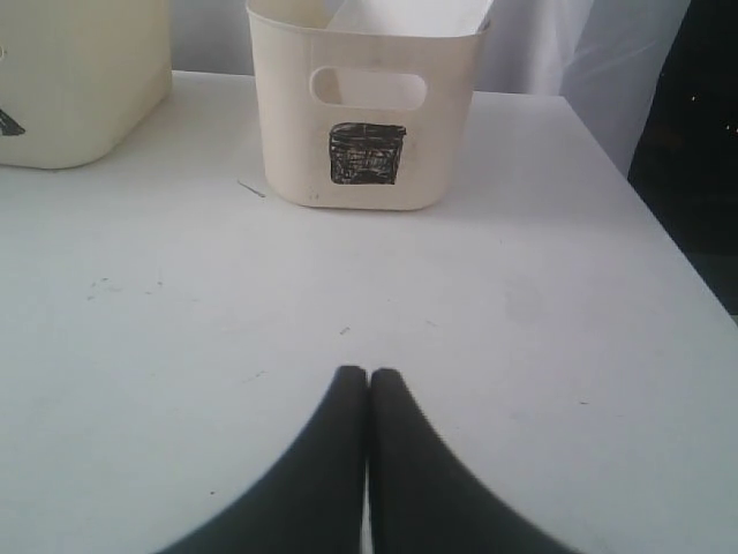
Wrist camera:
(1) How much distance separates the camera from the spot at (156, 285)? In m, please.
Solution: 0.359 m.
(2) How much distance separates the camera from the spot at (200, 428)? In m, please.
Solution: 0.275 m.
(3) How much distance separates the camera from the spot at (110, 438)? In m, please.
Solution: 0.270 m.
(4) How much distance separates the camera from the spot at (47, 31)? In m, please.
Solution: 0.404 m.
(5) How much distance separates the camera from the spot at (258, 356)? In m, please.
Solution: 0.314 m.
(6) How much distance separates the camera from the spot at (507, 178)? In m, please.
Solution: 0.495 m.
